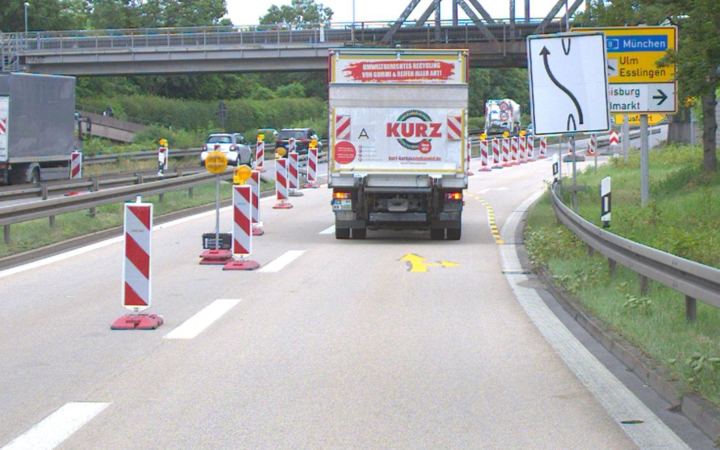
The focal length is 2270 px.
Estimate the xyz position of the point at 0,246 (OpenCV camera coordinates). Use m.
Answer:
(-5.71, 0.34, 36.34)

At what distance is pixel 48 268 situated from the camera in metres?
33.9

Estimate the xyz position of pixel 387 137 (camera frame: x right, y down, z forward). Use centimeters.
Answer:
(49, -155, 4078)

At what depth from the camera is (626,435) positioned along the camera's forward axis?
14151 mm

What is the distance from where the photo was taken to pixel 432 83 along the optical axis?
36421 mm

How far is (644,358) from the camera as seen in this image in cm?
1923

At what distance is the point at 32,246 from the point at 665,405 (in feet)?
73.9

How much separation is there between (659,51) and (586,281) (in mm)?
25486

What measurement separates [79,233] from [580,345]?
21.2m

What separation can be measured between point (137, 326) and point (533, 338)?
4.00 meters

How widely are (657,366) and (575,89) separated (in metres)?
18.5

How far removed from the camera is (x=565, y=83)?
36.2m

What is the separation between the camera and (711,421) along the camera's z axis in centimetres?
1471

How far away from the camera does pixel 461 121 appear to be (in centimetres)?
4054

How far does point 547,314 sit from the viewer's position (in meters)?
25.5

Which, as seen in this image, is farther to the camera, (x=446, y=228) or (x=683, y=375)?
(x=446, y=228)

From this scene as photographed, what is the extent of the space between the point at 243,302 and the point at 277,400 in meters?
10.9

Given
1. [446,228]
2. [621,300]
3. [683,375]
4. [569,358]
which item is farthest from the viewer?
[446,228]

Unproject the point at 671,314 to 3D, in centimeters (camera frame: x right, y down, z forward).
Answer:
(287, 82, 2084)

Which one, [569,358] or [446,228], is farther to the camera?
[446,228]

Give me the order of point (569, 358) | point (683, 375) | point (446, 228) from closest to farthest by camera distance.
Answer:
1. point (683, 375)
2. point (569, 358)
3. point (446, 228)

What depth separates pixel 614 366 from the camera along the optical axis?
19.1 m
